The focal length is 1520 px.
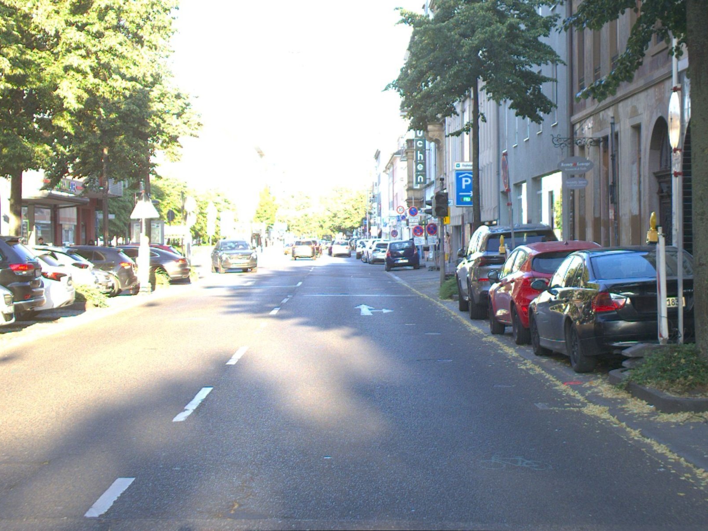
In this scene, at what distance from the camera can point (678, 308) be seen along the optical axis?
614 inches

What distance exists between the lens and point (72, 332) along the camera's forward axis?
86.0 ft

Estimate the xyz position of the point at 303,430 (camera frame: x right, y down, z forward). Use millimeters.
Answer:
(-411, 1325, 12284)

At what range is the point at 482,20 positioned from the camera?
35877mm

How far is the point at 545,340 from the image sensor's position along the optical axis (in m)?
20.2

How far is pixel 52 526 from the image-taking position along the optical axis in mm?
8126

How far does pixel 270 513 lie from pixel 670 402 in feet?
18.8

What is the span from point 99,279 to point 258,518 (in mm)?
28997

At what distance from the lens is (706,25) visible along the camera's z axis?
1401cm

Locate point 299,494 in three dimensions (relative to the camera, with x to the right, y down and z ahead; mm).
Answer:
(-326, 1373, 9134)

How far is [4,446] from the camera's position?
1148 centimetres

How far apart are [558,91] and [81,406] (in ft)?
113

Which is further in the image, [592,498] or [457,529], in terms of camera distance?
[592,498]

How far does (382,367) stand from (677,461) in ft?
26.0

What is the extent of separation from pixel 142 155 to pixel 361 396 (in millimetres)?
47344

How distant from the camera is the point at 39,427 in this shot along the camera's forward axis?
1270 cm

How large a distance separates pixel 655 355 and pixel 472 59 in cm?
2202

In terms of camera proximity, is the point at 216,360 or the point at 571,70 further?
the point at 571,70

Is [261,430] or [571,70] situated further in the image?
[571,70]

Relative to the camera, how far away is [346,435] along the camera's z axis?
12.0m

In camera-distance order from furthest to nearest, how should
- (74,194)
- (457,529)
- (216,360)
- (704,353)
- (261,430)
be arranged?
(74,194)
(216,360)
(704,353)
(261,430)
(457,529)

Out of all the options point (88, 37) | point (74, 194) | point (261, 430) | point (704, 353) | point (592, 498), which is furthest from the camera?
point (74, 194)

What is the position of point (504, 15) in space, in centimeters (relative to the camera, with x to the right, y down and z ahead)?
(347, -573, 3492)
